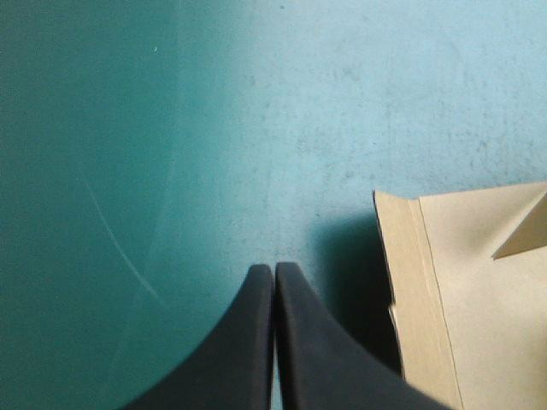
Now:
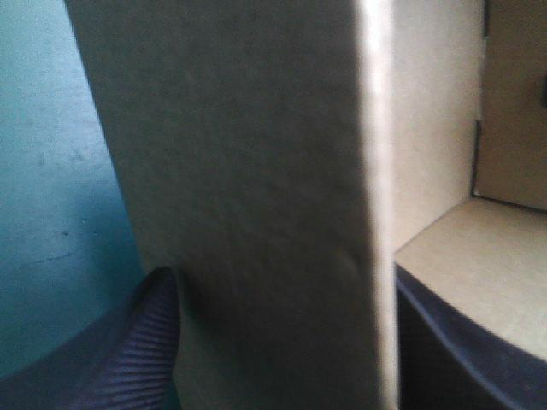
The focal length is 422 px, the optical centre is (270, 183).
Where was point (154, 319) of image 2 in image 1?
on the gripper
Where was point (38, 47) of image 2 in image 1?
[384, 119]
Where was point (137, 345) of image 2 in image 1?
on the gripper
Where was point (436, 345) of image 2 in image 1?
on the gripper
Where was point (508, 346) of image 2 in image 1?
on the gripper
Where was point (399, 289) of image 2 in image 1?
on the gripper
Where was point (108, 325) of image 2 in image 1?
on the gripper
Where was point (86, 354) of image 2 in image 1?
on the gripper
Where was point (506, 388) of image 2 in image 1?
on the gripper
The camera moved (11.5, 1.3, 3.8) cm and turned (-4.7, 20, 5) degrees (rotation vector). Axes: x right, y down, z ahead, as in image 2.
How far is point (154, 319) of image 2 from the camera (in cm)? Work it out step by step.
In image 1: it moves with the camera, so can't triangulate
Depth by eye: about 9.8 cm
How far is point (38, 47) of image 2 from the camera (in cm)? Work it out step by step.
In image 1: (384, 119)
Lens distortion: small
With the camera's turn undone = (384, 119) rotated by (4.7, -20, -5) degrees = (227, 82)
Parallax in x = 227 - 38 = 189 px
Pixels from centre = 227 - 270 = -43 px
Depth = (focal length * move right - pixels from centre * move ahead) / parallax = (422 * 11.5 - (-43) * 3.8) / 189 = (4853 - (-163.4)) / 189 = 5016.4 / 189 = 26.5 cm
